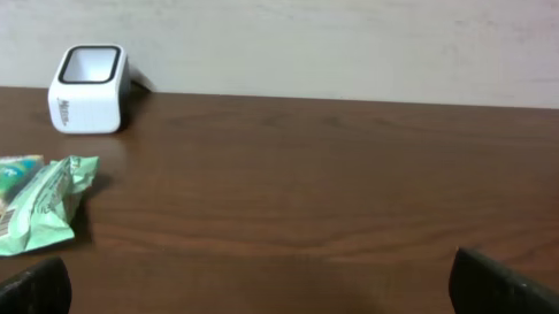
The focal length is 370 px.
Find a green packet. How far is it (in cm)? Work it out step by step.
Location: (32, 224)
Edges: (17, 253), (88, 157)
Size in the image = √((88 - 17)² + (253 - 157)²) = 119 px
Physical size ≈ 10.4 cm
Distance = focal length × physical size / size in the image = 370 × 10.4 / 119 = 32.3 cm
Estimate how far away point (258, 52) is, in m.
0.581
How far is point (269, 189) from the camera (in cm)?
39.9
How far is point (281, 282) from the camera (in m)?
0.295
